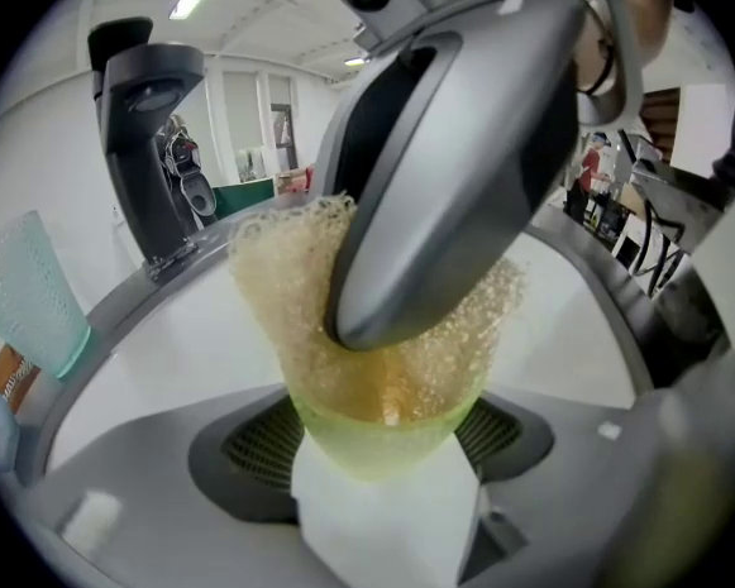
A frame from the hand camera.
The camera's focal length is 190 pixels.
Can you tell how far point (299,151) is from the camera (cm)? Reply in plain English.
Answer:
From where the picture was taken, point (299,151) is about 332.4 cm away.
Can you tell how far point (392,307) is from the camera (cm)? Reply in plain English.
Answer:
From where the picture was taken, point (392,307) is about 4.2 cm away.
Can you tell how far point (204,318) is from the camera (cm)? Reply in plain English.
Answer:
From where the picture was taken, point (204,318) is about 13.0 cm away.
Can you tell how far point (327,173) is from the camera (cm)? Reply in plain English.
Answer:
From where the picture was taken, point (327,173) is about 7.0 cm away.
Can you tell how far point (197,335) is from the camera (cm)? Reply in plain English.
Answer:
From where the picture was taken, point (197,335) is about 12.0 cm away.
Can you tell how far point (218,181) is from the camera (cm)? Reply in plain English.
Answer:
From where the picture was taken, point (218,181) is about 235.0 cm away.
